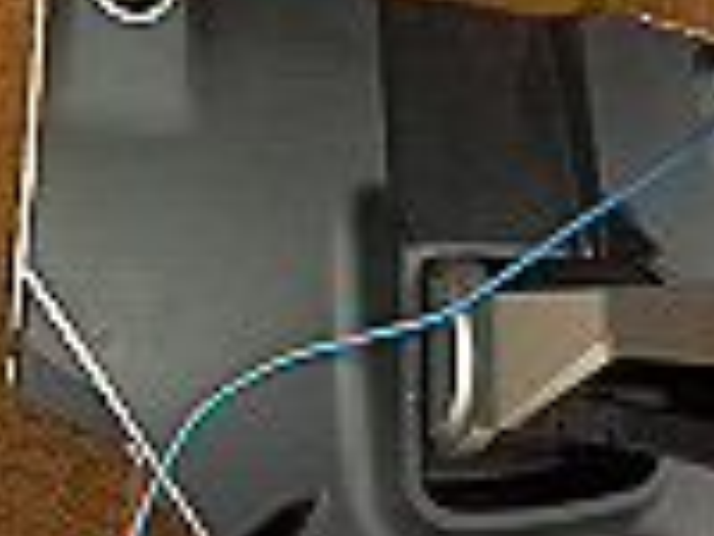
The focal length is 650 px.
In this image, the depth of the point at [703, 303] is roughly 24.5 centimeters.
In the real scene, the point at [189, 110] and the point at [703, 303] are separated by 33.0 centimeters, point to point.
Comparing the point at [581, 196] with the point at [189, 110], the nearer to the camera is the point at [189, 110].
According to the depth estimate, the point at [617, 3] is 90.7 centimeters from the camera.
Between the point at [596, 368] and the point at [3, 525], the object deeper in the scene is the point at [3, 525].
